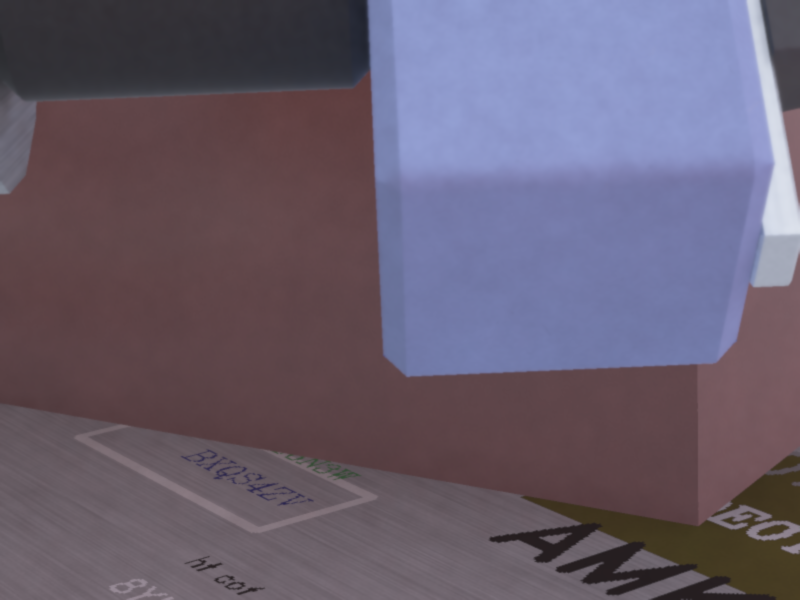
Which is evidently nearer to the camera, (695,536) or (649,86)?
(649,86)

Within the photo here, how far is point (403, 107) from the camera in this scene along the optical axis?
0.914ft

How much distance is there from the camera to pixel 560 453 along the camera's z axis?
0.541 metres

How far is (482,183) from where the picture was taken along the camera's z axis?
273 mm

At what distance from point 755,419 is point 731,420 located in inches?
0.64

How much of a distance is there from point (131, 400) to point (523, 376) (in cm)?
13.6

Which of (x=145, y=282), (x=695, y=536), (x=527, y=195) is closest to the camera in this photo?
(x=527, y=195)

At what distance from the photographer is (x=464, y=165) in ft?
0.896

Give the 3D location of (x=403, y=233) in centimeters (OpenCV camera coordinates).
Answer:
(0.0, -0.9, 28.1)

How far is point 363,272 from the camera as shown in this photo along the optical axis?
0.561 m

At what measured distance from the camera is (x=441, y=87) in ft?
0.920

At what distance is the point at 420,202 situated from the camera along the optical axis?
275mm

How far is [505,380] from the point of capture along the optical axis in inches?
21.46

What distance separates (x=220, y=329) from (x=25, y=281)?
7.3 centimetres

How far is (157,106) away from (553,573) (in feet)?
0.594

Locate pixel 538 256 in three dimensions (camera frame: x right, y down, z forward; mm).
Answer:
(19, -6, 287)

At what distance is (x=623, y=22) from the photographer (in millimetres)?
286

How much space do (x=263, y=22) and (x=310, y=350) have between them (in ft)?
0.893

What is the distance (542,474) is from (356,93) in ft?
0.365

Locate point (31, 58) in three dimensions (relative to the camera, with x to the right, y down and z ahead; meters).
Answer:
(-0.055, -0.036, 0.314)

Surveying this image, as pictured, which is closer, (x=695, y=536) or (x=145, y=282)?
(x=695, y=536)

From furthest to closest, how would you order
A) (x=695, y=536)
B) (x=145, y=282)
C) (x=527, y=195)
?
1. (x=145, y=282)
2. (x=695, y=536)
3. (x=527, y=195)

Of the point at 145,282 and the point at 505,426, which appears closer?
the point at 505,426
